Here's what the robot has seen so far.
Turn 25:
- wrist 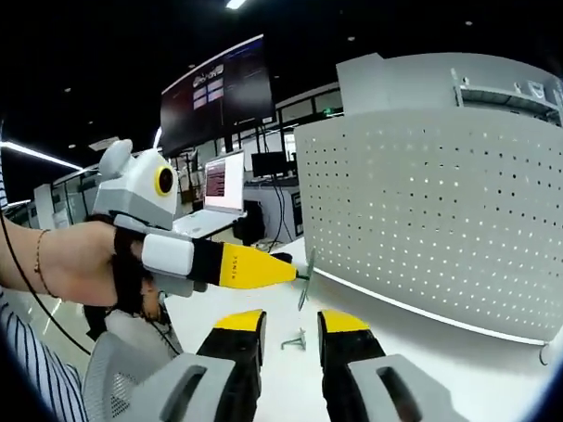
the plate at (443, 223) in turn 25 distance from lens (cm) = 22.8
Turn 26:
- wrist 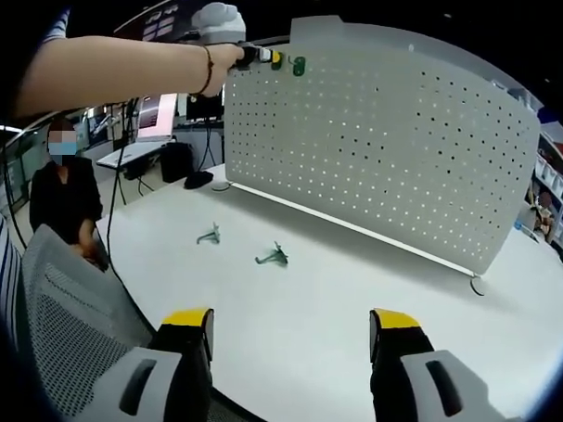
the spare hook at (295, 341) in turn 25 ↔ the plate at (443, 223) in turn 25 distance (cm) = 31.8
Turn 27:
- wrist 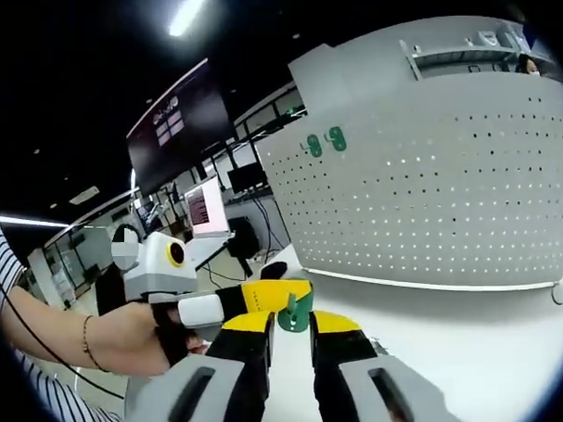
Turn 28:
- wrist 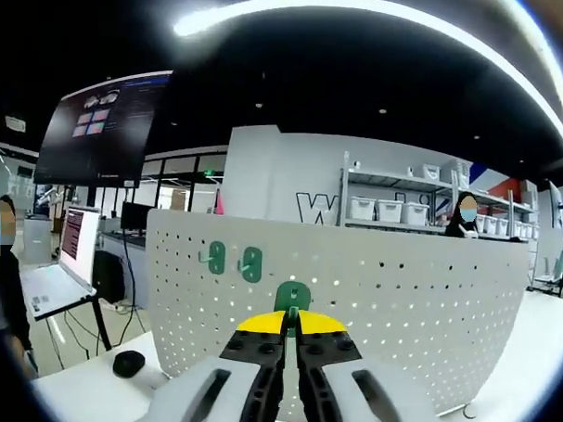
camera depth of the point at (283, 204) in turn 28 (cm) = 277.1
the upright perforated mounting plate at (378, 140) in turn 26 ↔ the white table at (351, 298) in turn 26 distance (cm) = 26.0
